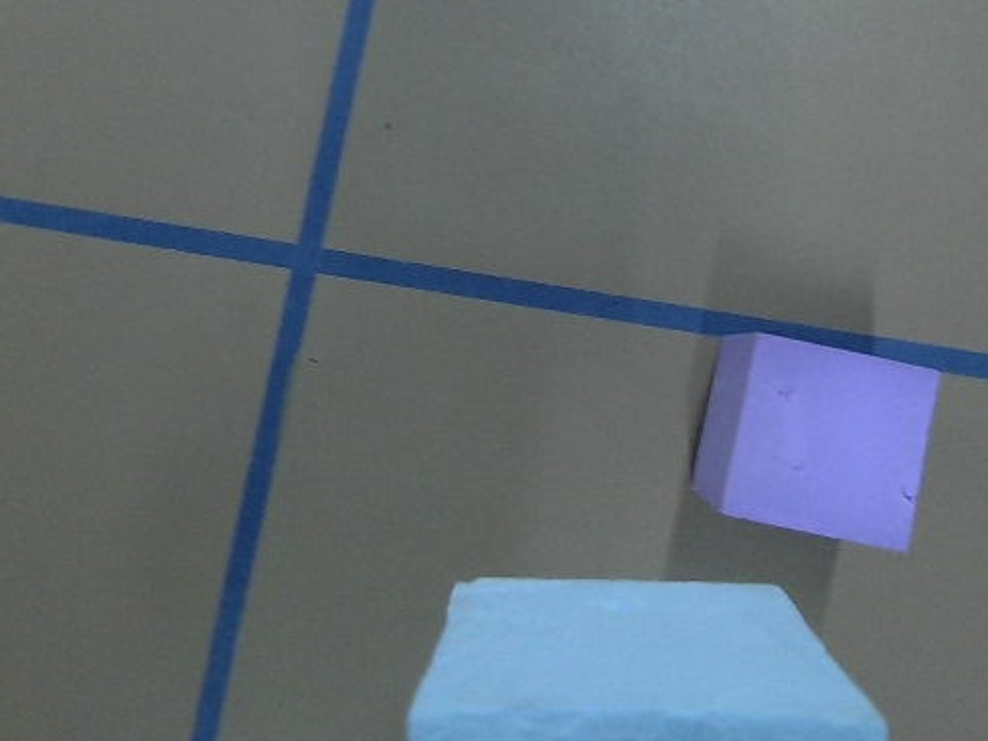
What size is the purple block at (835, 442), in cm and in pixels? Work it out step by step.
Actual size ≈ 7.4 cm
Endpoints: (707, 416), (923, 461)
Size in the image = √((923 - 707)² + (461 - 416)²) = 221 px
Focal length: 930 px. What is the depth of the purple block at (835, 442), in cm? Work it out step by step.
Distance from the camera = focal length · actual size / size in the image = 930 · 7.4 / 221 = 31.1 cm
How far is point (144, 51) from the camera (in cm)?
36.8
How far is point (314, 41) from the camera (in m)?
0.371
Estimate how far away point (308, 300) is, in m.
0.362
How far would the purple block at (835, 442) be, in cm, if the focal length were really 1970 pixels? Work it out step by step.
Distance from the camera = focal length · actual size / size in the image = 1970 · 7.4 / 221 = 66.0 cm
